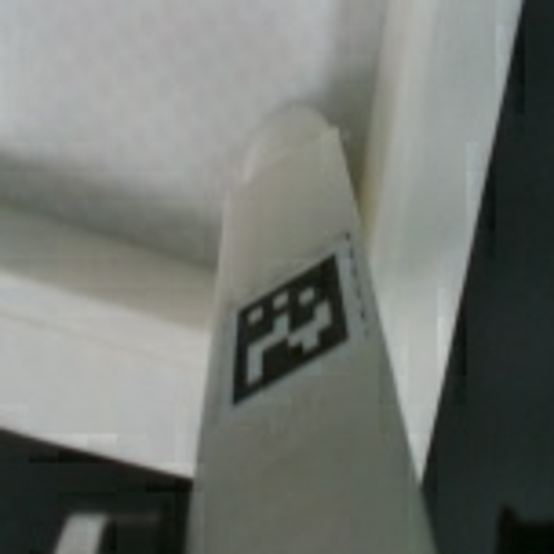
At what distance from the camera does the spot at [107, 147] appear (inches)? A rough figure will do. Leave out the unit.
7
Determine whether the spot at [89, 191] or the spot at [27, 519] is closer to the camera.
spot at [89, 191]
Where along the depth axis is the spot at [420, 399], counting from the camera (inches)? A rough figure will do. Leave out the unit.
7
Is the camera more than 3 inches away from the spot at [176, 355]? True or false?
True
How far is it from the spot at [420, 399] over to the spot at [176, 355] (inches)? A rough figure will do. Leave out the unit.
3
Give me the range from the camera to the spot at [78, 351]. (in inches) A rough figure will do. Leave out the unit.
6
